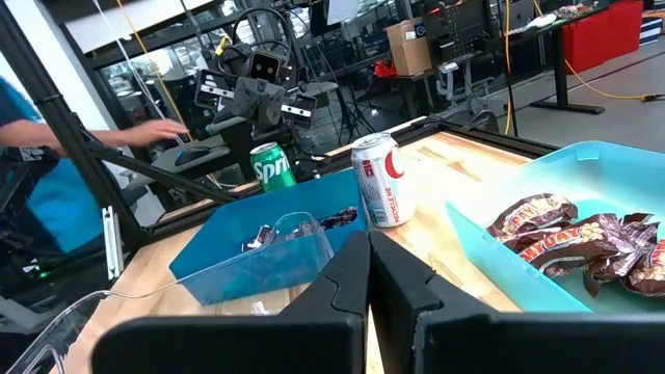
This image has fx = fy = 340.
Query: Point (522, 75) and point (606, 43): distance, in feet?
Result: ~2.8 feet.
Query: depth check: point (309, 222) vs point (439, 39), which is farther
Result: Point (439, 39).
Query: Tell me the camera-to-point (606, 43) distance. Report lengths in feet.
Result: ~11.8 feet.
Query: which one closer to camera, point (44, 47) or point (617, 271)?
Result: Point (617, 271).
